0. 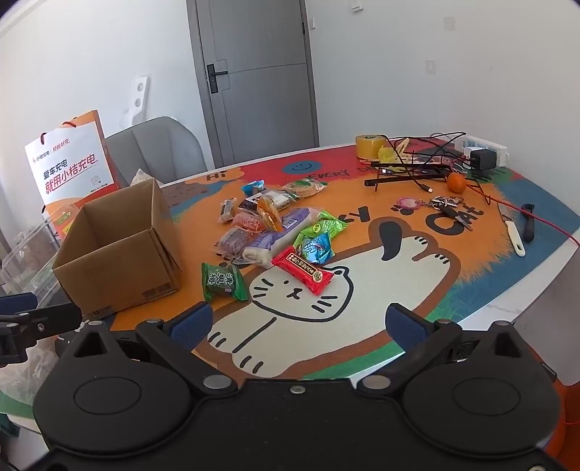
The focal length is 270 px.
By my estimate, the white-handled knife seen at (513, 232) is 0.341 m from the camera.
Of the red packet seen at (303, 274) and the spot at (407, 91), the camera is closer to the red packet seen at (303, 274).
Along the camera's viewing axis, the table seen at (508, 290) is 0.260 m out.
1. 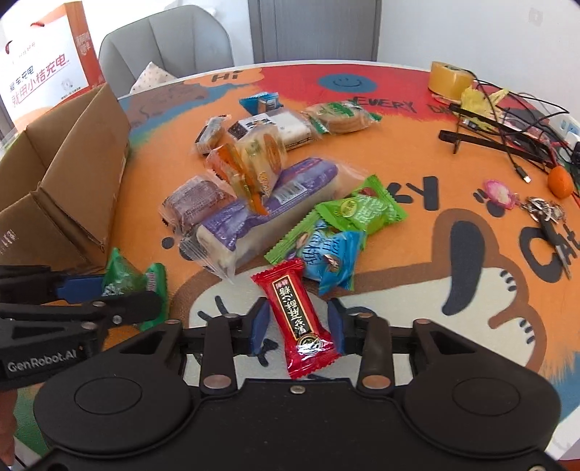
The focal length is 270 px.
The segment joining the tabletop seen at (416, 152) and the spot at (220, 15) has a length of 1.808 m.
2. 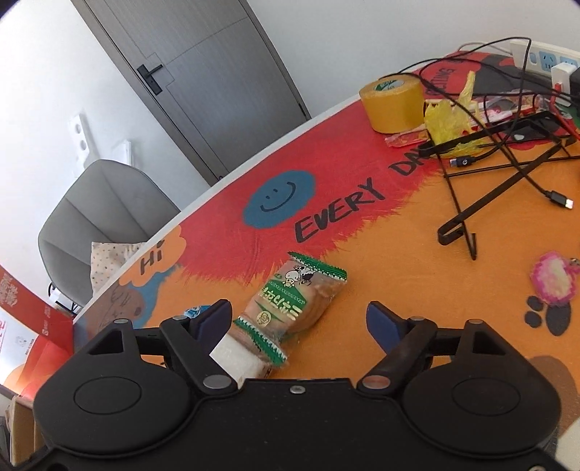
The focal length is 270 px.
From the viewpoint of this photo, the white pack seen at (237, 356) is 0.175 m away.
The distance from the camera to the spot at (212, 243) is 0.312 m.
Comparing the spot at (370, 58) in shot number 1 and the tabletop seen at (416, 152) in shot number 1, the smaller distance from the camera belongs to the tabletop seen at (416, 152) in shot number 1.
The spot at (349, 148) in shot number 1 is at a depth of 0.265 m.
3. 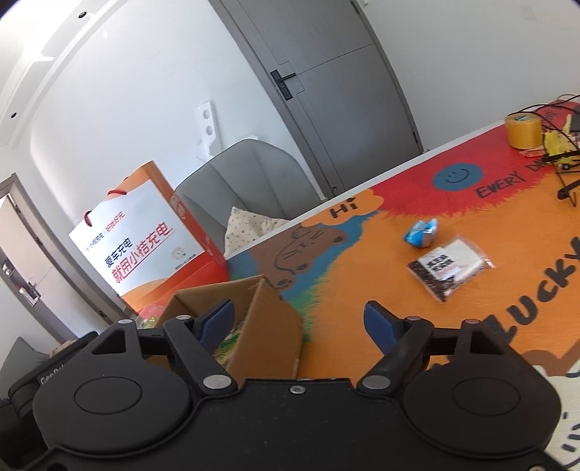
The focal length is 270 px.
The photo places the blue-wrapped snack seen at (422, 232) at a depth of 0.295 m.
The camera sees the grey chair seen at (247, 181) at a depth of 0.948 m.
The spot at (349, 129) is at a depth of 1.787 m.
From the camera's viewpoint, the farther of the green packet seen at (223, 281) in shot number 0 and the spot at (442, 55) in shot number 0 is the spot at (442, 55) in shot number 0.
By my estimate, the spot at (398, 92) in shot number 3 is 1.644 m from the camera.
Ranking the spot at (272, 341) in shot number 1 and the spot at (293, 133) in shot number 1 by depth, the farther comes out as the spot at (293, 133) in shot number 1.
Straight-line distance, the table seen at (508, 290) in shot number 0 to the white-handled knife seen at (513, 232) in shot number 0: 0.143 m.
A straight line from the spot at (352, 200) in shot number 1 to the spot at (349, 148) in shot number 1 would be 0.100 m long.
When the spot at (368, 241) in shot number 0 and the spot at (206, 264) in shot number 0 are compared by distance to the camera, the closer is the spot at (206, 264) in shot number 0.
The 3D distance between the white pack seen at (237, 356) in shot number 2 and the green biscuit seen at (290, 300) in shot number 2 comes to 0.055 m.
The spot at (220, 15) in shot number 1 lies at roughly 1.263 m from the camera.
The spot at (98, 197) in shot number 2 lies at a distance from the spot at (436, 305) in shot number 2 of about 0.921 m.
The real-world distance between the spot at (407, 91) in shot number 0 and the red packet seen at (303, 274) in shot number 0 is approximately 0.996 m.
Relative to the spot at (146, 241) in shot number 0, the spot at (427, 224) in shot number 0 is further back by 0.122 m.
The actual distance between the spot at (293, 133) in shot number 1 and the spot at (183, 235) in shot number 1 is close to 0.140 m.
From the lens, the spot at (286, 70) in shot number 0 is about 1.783 m away.
